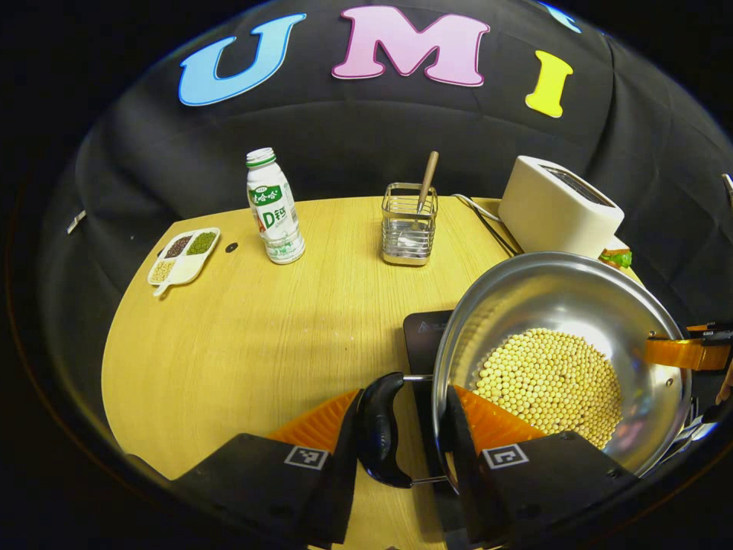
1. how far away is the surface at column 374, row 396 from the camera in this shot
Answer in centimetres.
approx. 11.5 centimetres
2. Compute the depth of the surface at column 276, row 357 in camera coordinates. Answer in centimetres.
approx. 27.1 centimetres
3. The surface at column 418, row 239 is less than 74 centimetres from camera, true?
yes
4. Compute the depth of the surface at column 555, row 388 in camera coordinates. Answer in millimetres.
approx. 148 millimetres
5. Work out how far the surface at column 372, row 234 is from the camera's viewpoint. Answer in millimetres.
approx. 435 millimetres
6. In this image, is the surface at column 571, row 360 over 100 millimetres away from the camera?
yes
